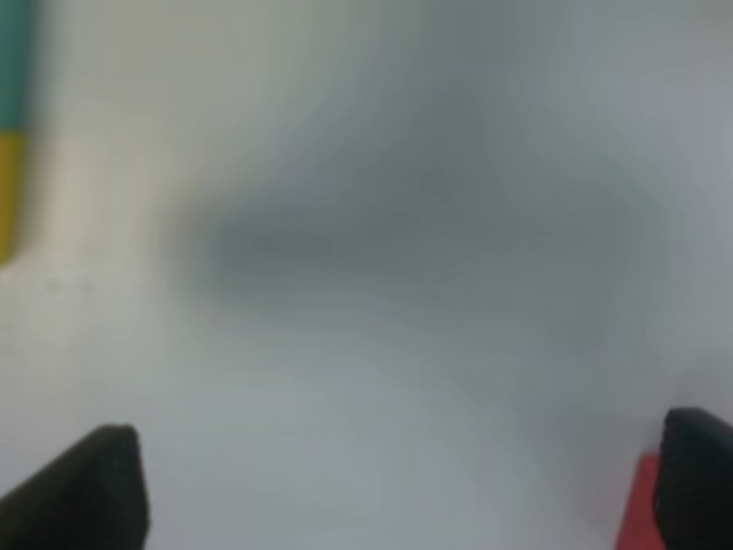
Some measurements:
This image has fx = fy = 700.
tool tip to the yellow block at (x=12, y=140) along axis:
9.6 centimeters
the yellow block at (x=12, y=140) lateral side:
Left
